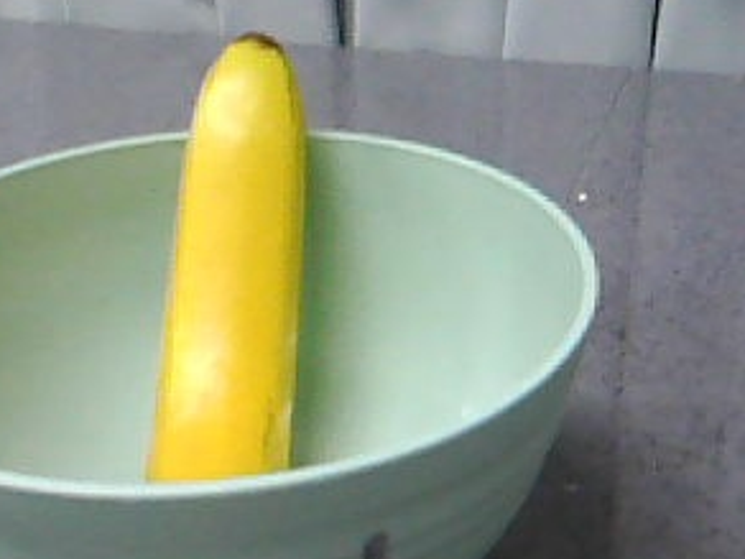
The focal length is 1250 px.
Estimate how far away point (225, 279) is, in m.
0.364
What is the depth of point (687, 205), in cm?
59.6
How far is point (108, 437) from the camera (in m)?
0.397
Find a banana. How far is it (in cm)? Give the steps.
Location: (223, 424)
Opposite edges: (173, 254), (303, 263)
Span in pixels = sqrt((303 - 173)^2 + (263 - 254)^2) = 130 px
Real span: about 3.9 cm
Depth = focal length * real span / span in pixels = 1250 * 3.9 / 130 = 37.5 cm
